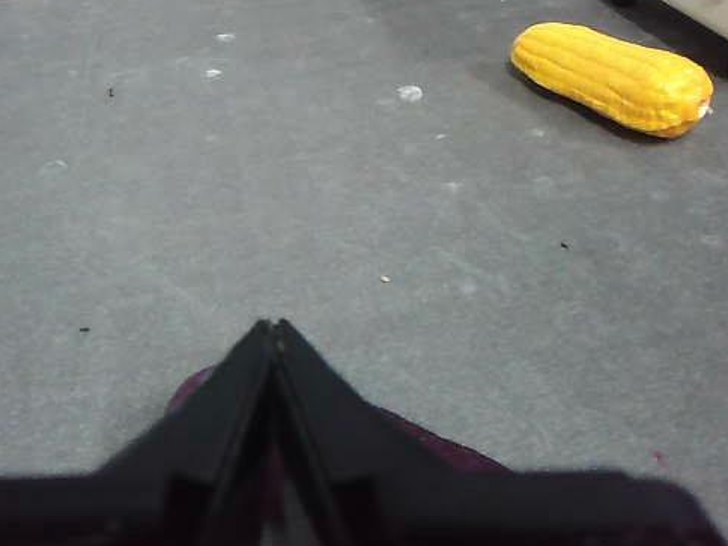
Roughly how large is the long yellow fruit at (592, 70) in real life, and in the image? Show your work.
Real size ≈ 12.4 cm
Endpoints: (514, 44), (708, 109)
Size in pixels = sqrt((708 - 514)^2 + (109 - 44)^2) = 205 px
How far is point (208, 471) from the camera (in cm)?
7.8
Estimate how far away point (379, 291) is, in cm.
30.1
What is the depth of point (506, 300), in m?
0.29
